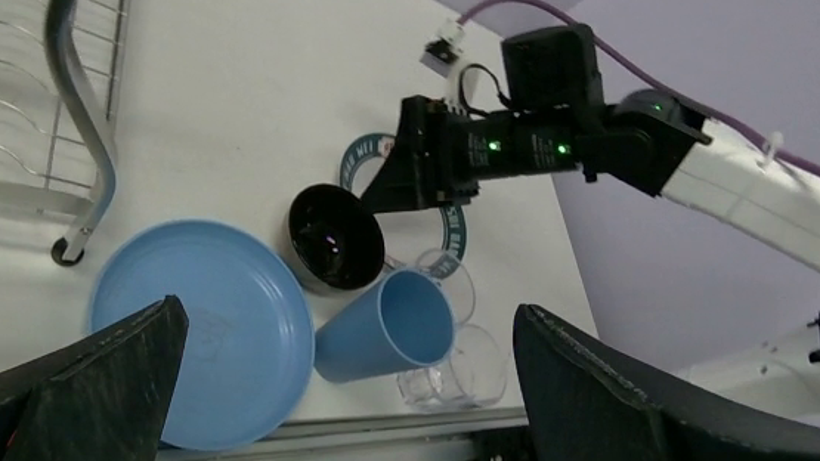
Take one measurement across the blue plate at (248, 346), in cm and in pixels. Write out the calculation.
Real size ≈ 19.9 cm
Opposite edges: (145, 230), (274, 428)
Apparent size = sqrt((274 - 145)^2 + (428 - 230)^2) = 236 px
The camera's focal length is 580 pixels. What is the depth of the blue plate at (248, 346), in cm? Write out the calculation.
Distance from the camera = focal length * real size / apparent size = 580 * 19.9 / 236 = 48.9 cm
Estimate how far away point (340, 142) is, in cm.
71.4
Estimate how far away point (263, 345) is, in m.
0.53
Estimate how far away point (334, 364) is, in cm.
54.4
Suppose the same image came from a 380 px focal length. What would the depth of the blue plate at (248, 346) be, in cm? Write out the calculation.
Distance from the camera = focal length * real size / apparent size = 380 * 19.9 / 236 = 32.0 cm
